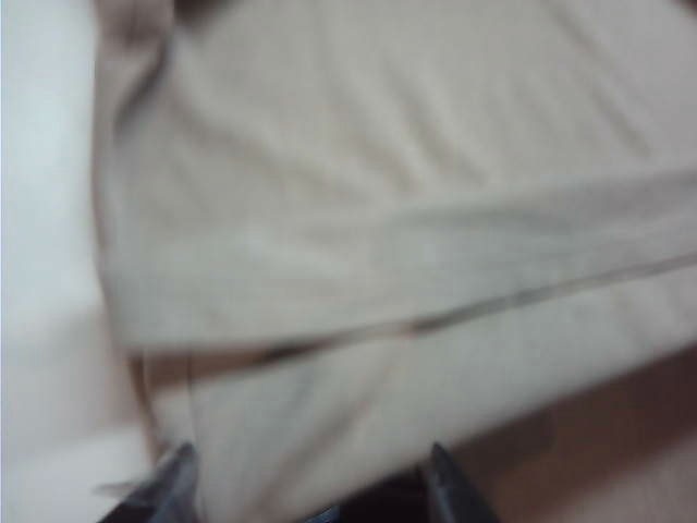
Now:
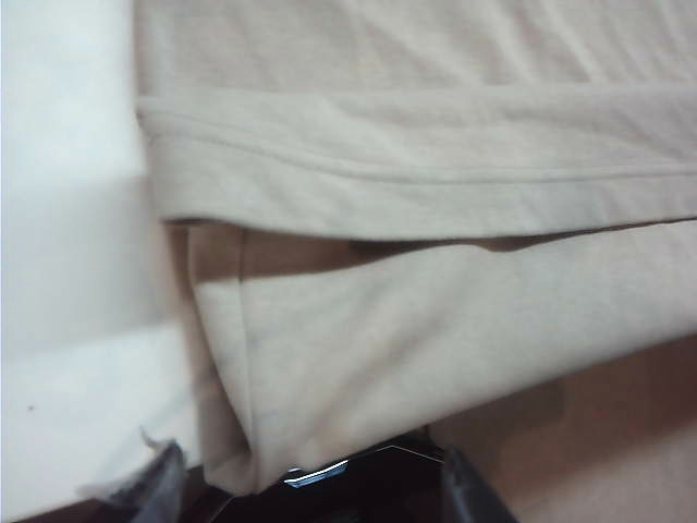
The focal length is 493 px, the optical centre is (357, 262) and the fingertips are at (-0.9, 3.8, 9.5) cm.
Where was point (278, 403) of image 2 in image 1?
[225, 486]
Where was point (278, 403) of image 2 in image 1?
[225, 486]
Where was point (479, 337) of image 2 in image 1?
[409, 405]
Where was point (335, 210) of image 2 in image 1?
[264, 320]
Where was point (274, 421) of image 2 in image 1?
[223, 502]
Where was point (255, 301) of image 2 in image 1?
[202, 399]
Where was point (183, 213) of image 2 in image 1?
[134, 341]
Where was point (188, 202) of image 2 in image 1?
[138, 332]
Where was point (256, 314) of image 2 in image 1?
[204, 409]
